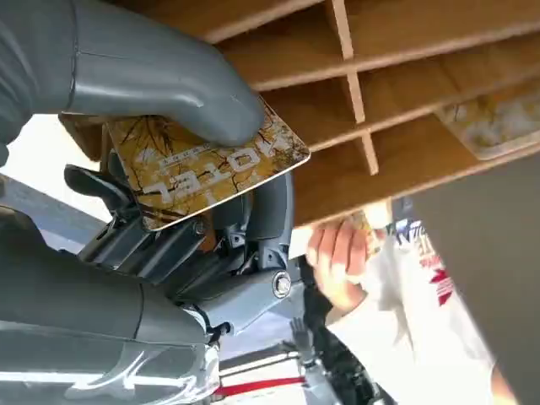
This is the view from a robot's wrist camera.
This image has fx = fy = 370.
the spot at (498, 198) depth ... 319 millimetres
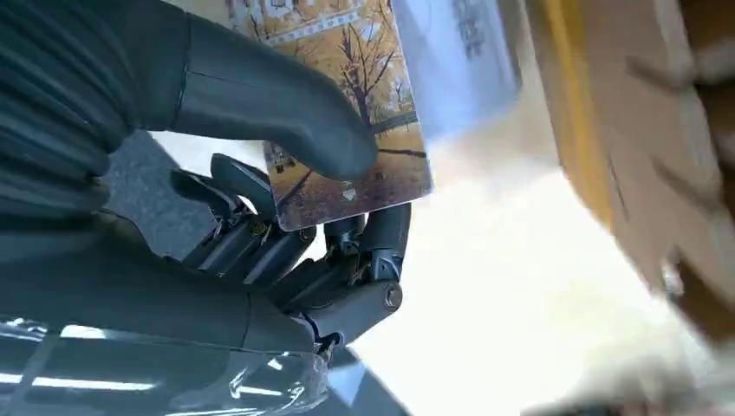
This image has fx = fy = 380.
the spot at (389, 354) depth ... 272 millimetres
